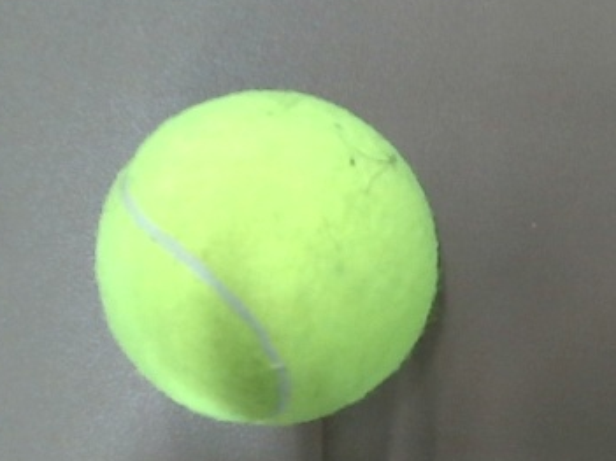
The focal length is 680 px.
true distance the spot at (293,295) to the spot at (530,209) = 3.1 inches
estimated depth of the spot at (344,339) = 4.7 inches
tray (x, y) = not found
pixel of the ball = (267,256)
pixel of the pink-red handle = no pink-red handle in view
